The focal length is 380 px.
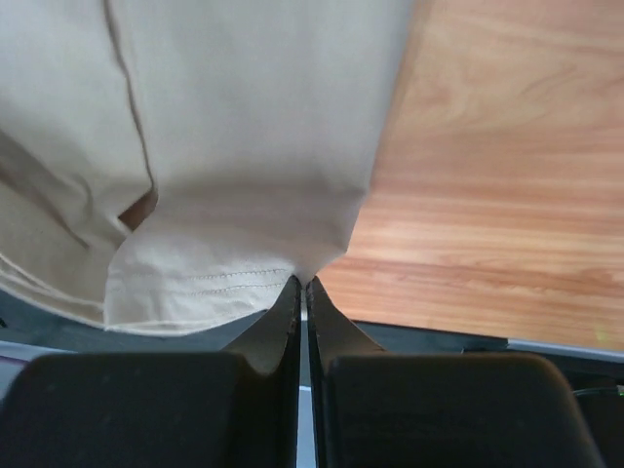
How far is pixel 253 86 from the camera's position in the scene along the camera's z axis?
15.3 centimetres

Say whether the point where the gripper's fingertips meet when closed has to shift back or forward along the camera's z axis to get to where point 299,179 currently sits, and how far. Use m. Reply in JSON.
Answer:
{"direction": "forward", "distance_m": 0.034}

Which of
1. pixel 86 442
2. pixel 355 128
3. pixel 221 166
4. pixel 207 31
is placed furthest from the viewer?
pixel 221 166

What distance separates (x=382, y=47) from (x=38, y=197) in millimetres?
186

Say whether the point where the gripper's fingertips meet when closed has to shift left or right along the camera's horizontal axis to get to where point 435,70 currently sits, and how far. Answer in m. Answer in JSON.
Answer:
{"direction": "right", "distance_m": 0.049}

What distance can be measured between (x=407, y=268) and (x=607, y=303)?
11.9 centimetres

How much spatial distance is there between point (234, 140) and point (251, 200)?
31mm

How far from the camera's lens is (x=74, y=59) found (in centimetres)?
15.6

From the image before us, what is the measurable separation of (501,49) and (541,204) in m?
0.080

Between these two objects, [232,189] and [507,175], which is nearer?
[507,175]

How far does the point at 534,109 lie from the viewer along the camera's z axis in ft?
0.476

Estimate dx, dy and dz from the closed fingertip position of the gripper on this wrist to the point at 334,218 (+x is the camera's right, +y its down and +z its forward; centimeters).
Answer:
(1.5, -2.7, 4.7)

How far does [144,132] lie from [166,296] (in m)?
0.079

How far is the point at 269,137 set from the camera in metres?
0.169

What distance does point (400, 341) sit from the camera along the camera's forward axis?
0.918 feet

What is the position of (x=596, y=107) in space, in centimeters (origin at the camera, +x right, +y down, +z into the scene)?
(10.9, -4.7, 14.1)

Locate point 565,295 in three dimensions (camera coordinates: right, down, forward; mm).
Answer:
(152, 37, 219)

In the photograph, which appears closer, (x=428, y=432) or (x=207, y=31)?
(x=428, y=432)

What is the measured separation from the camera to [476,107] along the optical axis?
0.148 m

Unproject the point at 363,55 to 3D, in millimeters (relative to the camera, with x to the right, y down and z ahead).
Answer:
(21, -66, 139)

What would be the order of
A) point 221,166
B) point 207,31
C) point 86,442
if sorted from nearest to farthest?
point 86,442
point 207,31
point 221,166

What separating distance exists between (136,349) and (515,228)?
333mm

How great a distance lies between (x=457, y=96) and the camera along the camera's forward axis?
0.146 metres

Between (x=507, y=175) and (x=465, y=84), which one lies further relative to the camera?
(x=507, y=175)

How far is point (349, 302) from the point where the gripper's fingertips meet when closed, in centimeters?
11.6

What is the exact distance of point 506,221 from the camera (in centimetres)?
18.7

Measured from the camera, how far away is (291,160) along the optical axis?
0.176 m
